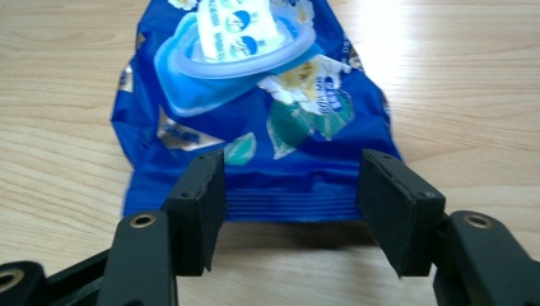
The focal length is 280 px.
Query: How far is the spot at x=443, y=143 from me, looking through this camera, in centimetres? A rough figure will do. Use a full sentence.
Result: The distance from the camera to the spot at x=443, y=143 is 15cm.
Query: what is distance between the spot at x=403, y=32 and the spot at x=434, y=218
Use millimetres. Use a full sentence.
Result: Between the spot at x=403, y=32 and the spot at x=434, y=218, the distance is 189mm.
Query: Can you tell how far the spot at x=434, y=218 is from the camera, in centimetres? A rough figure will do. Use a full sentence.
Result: The spot at x=434, y=218 is at a depth of 7cm.
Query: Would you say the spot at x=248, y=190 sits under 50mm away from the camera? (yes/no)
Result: No
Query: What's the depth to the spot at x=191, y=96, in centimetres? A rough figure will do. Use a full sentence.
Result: The distance from the camera to the spot at x=191, y=96 is 14cm.
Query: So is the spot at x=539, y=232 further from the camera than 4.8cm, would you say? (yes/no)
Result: Yes
